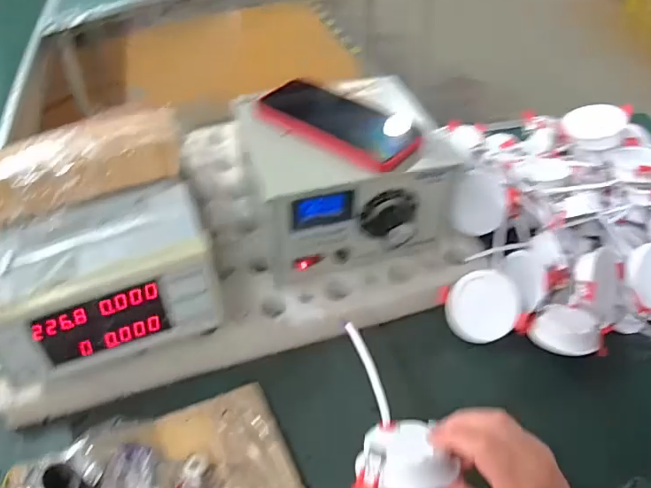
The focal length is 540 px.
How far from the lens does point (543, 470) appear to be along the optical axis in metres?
0.311

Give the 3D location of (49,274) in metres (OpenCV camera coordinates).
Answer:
(-0.233, 0.019, 0.414)

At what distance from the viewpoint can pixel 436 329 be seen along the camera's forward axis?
0.558m

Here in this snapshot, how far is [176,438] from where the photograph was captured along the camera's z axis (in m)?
0.462

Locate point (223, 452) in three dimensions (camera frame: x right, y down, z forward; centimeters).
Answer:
(-9.5, 18.3, 45.6)

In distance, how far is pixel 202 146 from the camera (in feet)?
2.419

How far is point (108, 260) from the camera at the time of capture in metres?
0.425

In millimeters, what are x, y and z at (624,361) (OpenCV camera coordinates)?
(316, 120, 505)

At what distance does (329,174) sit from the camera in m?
0.496

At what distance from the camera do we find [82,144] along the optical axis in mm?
488

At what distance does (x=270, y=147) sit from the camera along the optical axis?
1.713 ft

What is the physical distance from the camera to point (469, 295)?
1.801 feet
